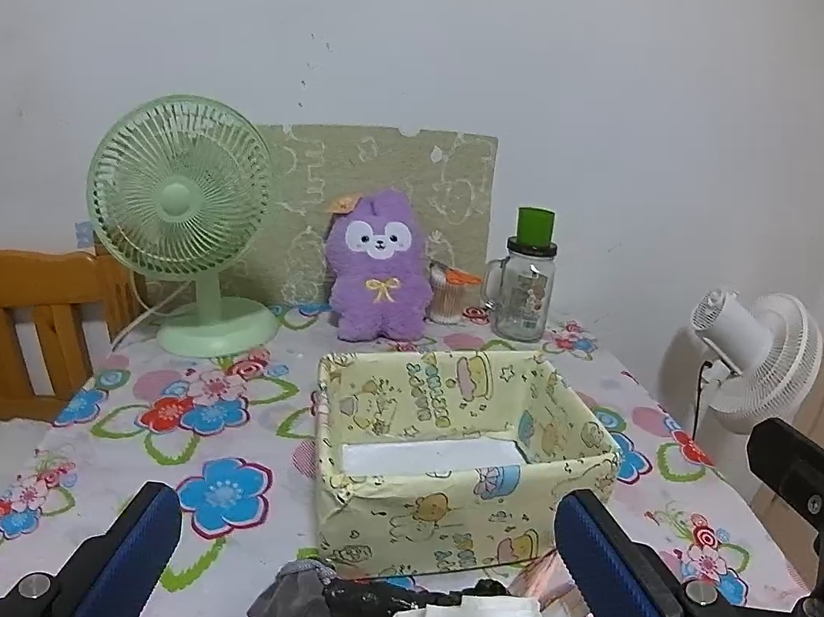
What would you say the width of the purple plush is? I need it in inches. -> 5 inches.
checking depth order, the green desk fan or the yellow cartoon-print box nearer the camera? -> The yellow cartoon-print box.
